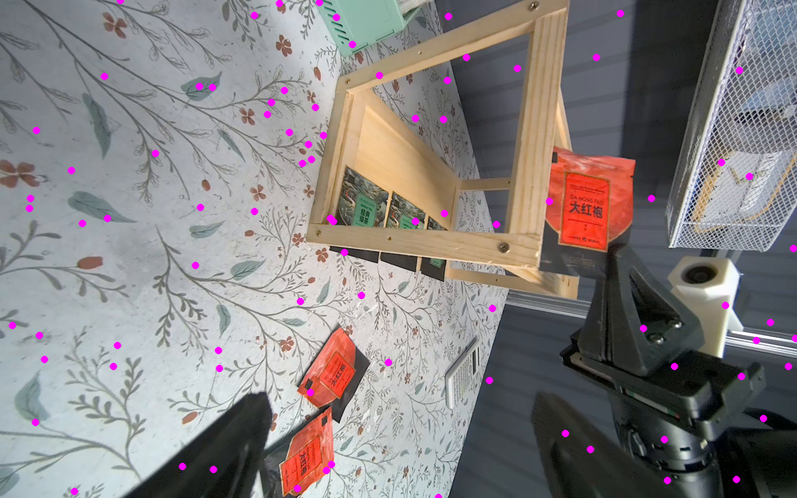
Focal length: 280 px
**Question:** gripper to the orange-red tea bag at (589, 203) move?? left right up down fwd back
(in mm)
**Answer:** Estimate: 137 mm to the right, 25 mm up and 130 mm forward.

